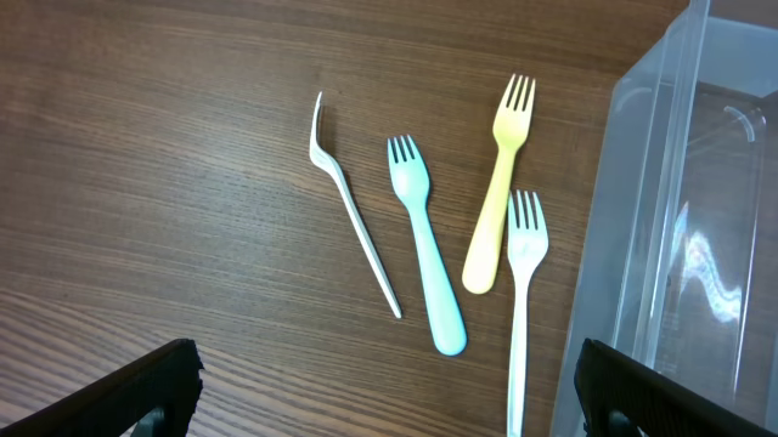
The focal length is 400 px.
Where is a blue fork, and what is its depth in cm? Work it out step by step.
Position in the image: (406, 163)
Endpoints: (399, 139), (456, 354)
Apparent span = √((456 − 399)² + (354 − 139)²) = 222 px
Actual span ≈ 15.5 cm
Depth = focal length × actual span ÷ apparent span = 400 × 15.5 ÷ 222 = 27.9 cm
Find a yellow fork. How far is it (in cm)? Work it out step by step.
Position in the image: (514, 113)
Endpoints: (476, 293), (522, 76)
Apparent span = √((522 − 476)² + (293 − 76)²) = 222 px
Actual span ≈ 16.6 cm
Depth = focal length × actual span ÷ apparent span = 400 × 16.6 ÷ 222 = 29.9 cm
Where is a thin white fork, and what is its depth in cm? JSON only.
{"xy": [528, 234], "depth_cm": 26.5}
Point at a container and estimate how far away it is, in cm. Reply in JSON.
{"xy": [676, 290], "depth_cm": 26.9}
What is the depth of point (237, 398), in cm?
26.3
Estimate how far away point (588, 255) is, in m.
0.274
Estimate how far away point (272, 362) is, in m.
0.266
